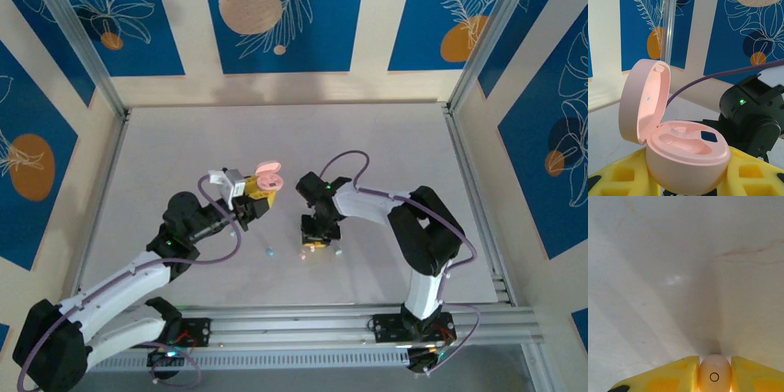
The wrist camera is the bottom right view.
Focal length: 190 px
**Question:** How far away does the pink earbud located at (x=714, y=379) sit from the point where this was shot (m)? Just the number.
**Answer:** 0.086

